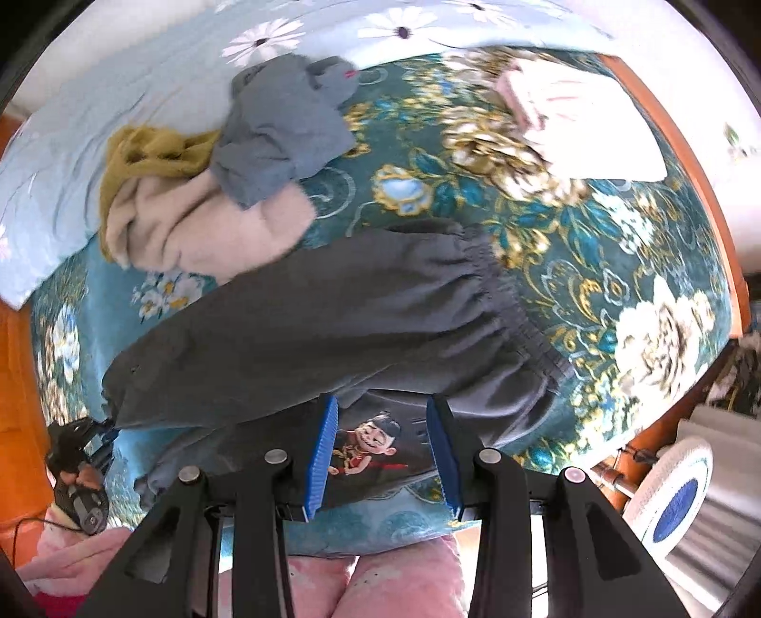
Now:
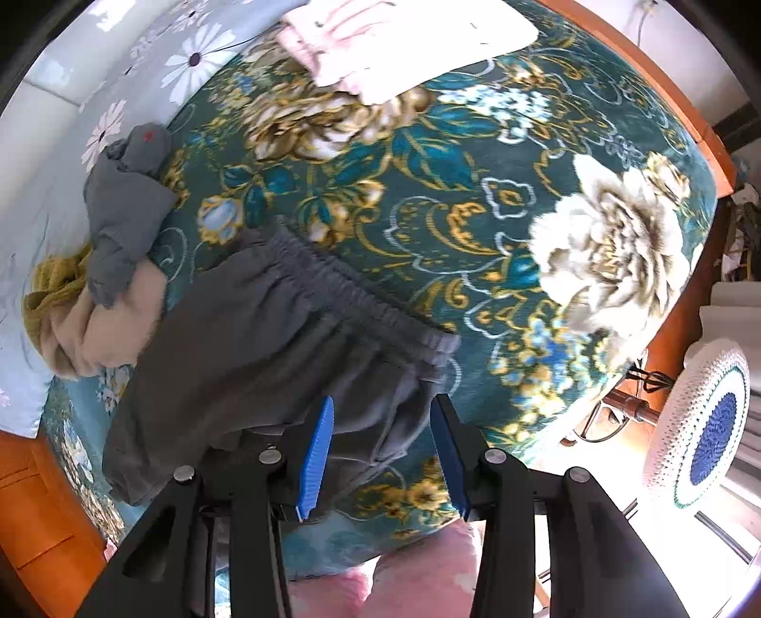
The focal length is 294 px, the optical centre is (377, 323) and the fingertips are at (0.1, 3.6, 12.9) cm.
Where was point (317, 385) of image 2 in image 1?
[478, 369]
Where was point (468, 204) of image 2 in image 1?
[593, 282]
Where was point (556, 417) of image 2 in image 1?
[595, 448]
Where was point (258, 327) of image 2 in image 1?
[433, 305]
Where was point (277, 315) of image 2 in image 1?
[456, 303]
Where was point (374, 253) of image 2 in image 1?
[531, 288]
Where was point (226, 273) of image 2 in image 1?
[417, 245]
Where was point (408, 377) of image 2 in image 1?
[543, 385]
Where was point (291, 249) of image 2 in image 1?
[487, 256]
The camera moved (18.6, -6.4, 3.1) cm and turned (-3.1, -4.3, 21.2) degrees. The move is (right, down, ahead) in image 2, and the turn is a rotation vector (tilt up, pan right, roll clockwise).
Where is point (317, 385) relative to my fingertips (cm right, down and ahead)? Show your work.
Match in image 1: (478, 369)
Lens distortion: small
Without the rotation = (478, 369) rotated by (3.1, 4.3, -21.2) degrees = (510, 310)
Shift in x = 510 - 317 = 193 px
Pixels from centre = 510 - 377 = 133 px
Depth = (focal length × move right - pixels from centre × move ahead) / shift = (294 × 18.6 - 133 × 3.1) / 193 = (5468.4 - 412.3) / 193 = 5056.1 / 193 = 26.2 cm
Right of the camera ≈ -5.5 cm
Down from the camera ≈ 5.7 cm
Offset = (right, down, depth) - fingertips = (-5.5, 5.7, 26.2) - (0.1, 3.6, 12.9) = (-5.6, 2.1, 13.3) cm
Would the fingertips close on that exact spot? no
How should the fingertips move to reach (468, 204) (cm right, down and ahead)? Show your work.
Match in image 1: (593, 282)
Lens distortion: too large to triangulate
Estimated depth ≈ 25.6 cm
Right of the camera ≈ 8.8 cm
Down from the camera ≈ -11.4 cm
Offset = (right, down, depth) - fingertips = (8.8, -11.4, 25.6) - (0.1, 3.6, 12.9) = (8.7, -15.0, 12.7) cm
Would the fingertips close on that exact spot? no
